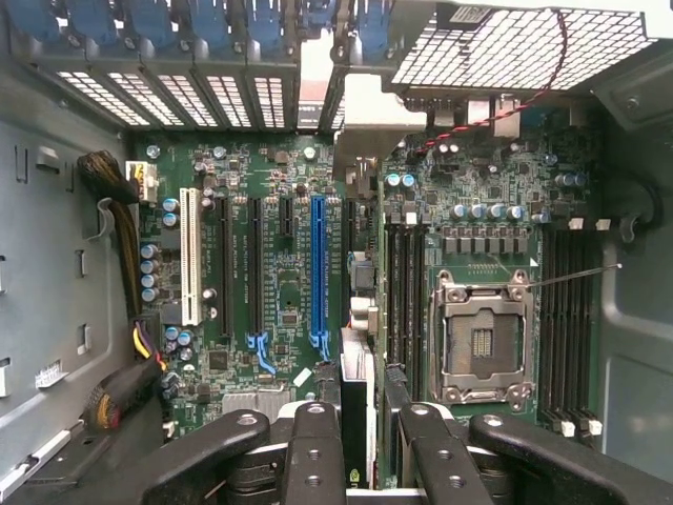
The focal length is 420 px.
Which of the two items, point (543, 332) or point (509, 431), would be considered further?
point (543, 332)

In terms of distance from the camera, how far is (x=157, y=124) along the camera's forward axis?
25.1 centimetres

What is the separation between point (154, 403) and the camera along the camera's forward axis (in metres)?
0.249

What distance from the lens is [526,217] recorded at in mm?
292

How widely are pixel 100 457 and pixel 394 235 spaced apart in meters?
0.201

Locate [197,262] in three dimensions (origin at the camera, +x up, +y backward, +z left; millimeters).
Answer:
(-3, -262, 87)

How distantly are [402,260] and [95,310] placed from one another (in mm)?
187

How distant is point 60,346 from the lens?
0.622 feet

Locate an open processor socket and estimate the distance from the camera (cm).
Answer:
(482,341), 29.0 cm

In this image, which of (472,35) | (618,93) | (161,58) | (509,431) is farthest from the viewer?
(618,93)

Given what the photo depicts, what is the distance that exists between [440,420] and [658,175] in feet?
0.810

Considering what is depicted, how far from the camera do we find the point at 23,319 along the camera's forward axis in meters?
0.165

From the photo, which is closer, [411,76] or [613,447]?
[411,76]

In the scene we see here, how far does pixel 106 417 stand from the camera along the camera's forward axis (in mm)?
200

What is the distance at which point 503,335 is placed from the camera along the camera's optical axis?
29.1 centimetres

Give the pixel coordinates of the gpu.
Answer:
(355, 405)

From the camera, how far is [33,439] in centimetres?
16.8

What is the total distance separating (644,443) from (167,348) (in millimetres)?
314

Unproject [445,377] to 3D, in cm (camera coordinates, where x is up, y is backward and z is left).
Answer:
(-8.3, -28.7, -7.6)
